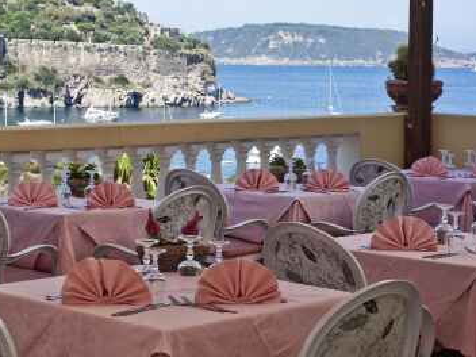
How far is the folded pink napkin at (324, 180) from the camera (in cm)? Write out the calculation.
Edges: (304, 184), (348, 181)
Physical span ≈ 24.9 cm
Apparent span = √((348 - 304)² + (184 - 181)²) = 44 px
Focal length ≈ 1220 px
Distance from the camera = focal length × physical span / apparent span = 1220 × 24.9 / 44 = 690.4 cm
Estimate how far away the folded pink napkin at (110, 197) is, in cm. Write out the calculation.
Edges: (86, 200), (135, 200)
Physical span ≈ 24.5 cm
Apparent span = 135 - 86 = 49 px
Distance from the camera = focal length × physical span / apparent span = 1220 × 24.5 / 49 = 610.0 cm
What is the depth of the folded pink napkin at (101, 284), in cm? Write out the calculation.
Edges: (60, 292), (151, 292)
Physical span ≈ 26.3 cm
Apparent span = 151 - 60 = 91 px
Distance from the camera = focal length × physical span / apparent span = 1220 × 26.3 / 91 = 352.6 cm
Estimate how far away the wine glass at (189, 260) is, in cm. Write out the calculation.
Edges: (189, 235), (189, 276)
Physical span ≈ 13.5 cm
Apparent span = 276 - 235 = 41 px
Distance from the camera = focal length × physical span / apparent span = 1220 × 13.5 / 41 = 401.7 cm
